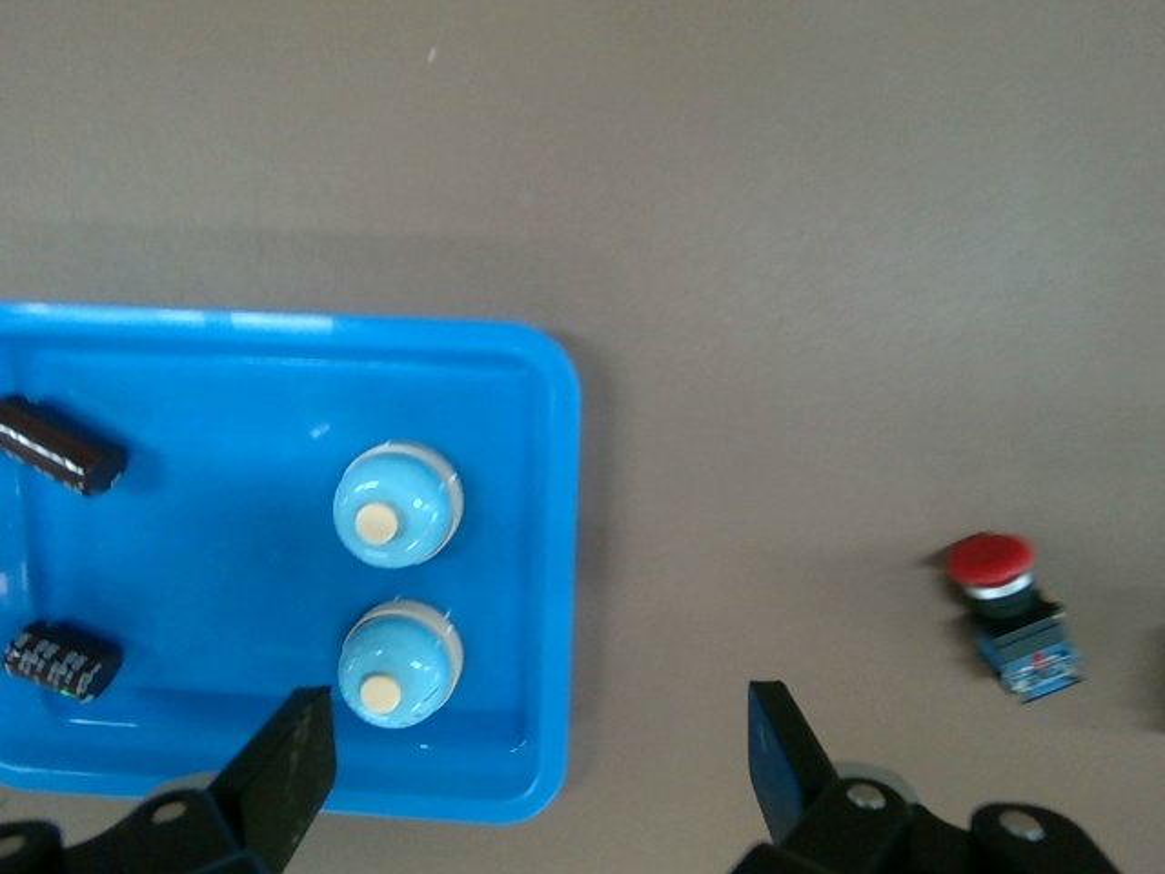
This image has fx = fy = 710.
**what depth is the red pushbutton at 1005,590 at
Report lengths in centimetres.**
About 33.4 cm.

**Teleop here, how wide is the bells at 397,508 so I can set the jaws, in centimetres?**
About 6.2 cm.

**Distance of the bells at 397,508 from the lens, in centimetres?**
About 33.6 cm.

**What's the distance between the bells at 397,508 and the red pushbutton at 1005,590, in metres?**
About 0.293 m.

